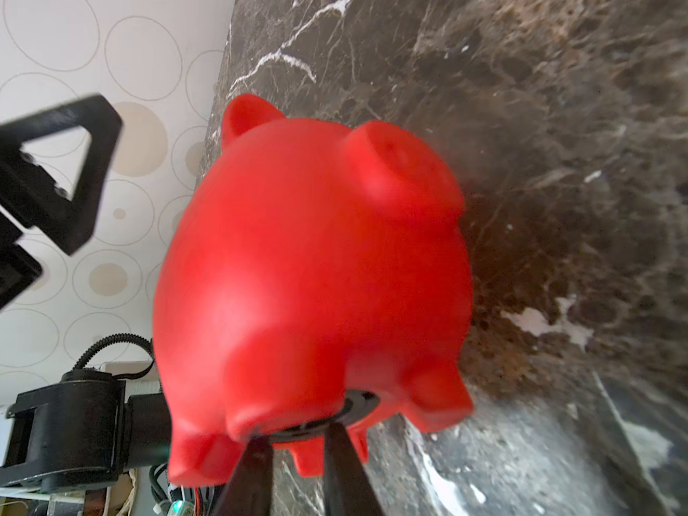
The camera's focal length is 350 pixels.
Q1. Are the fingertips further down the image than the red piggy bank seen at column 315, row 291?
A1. yes

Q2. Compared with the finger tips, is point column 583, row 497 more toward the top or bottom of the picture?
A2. bottom

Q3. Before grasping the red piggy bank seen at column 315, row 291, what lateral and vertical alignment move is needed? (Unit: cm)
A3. right: 0.3 / up: 4.4

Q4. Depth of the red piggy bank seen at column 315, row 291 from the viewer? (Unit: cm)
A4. 7.7

